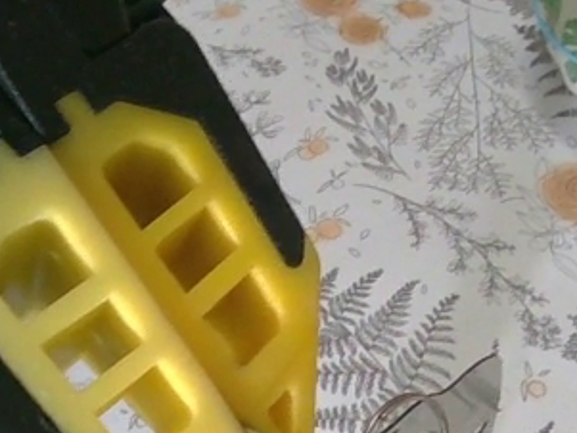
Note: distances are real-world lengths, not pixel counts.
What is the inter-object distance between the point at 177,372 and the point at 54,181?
0.029m

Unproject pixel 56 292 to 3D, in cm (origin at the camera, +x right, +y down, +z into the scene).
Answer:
(-3.1, 1.0, 10.1)

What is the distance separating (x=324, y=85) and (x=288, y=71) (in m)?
0.026

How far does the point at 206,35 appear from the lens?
1.595ft

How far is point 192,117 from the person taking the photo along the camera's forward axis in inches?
4.18

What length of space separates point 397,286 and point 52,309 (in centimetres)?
27.3

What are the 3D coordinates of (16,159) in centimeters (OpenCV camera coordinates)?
(-3.3, -0.7, 9.3)

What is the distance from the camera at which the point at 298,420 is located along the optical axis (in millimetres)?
110

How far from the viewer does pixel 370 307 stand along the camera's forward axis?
0.345 m

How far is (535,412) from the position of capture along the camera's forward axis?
306mm

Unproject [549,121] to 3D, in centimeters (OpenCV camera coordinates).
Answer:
(14.3, -5.2, 41.3)

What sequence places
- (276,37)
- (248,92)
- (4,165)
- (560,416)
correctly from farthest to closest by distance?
(276,37)
(248,92)
(560,416)
(4,165)

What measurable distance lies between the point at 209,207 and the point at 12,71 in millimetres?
31

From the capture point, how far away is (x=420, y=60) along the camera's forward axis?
45.4cm

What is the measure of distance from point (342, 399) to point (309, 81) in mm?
207

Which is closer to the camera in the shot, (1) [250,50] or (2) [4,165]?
(2) [4,165]

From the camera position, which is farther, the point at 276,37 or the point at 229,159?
the point at 276,37

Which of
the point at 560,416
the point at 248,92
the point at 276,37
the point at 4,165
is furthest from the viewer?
the point at 276,37

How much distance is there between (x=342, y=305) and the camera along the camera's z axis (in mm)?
347

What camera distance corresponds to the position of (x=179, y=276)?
0.107 metres

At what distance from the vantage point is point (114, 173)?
0.333 ft

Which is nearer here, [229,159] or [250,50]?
[229,159]
